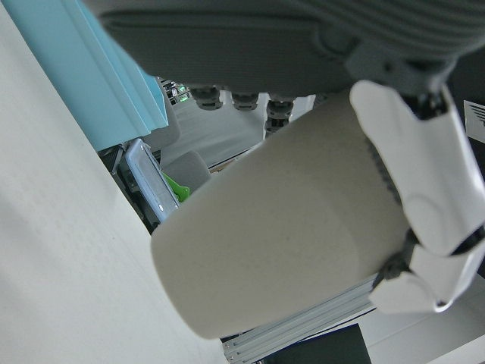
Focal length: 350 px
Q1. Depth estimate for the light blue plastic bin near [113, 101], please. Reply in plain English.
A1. 545 mm from the camera.

